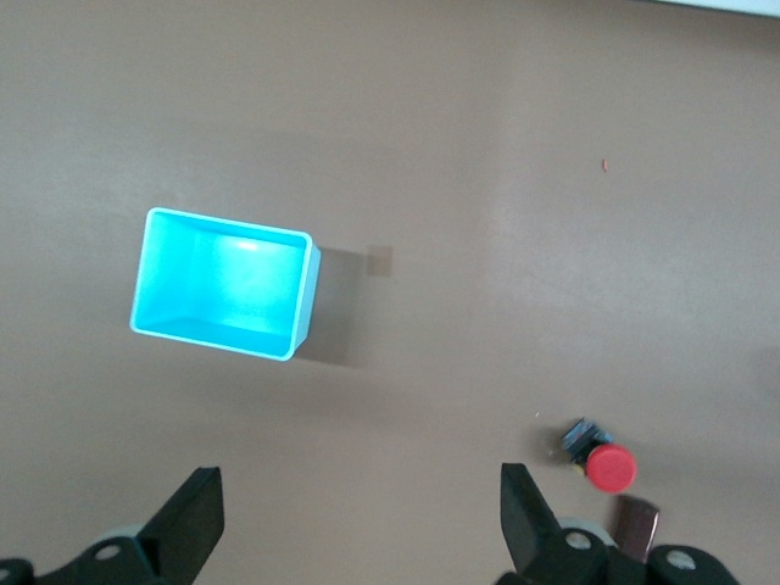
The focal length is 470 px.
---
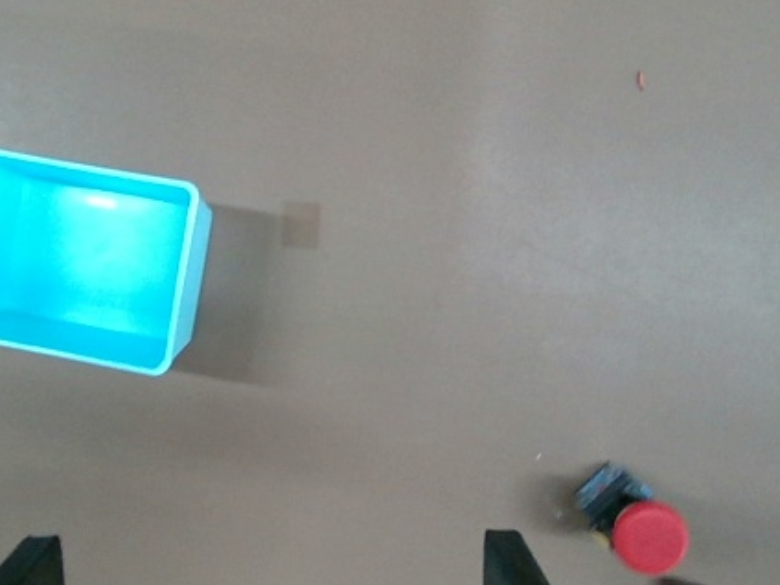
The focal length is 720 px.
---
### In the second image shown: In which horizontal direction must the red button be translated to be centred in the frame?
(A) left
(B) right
A

